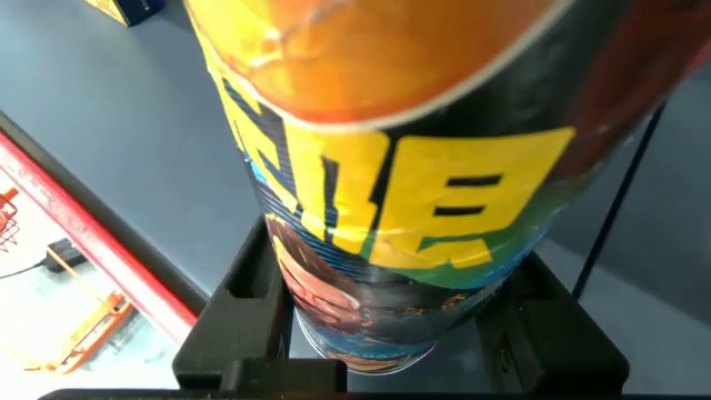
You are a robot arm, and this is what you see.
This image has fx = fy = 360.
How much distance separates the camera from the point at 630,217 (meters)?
About 0.206 meters.

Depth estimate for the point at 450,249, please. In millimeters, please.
55 millimeters or so.

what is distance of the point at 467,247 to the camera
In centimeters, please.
5.5 centimeters from the camera.

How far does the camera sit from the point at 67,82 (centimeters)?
Roughly 26.5 centimeters from the viewpoint.

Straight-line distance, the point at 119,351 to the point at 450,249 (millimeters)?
It's about 1190 millimeters.

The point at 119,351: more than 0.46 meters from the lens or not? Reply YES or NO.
YES

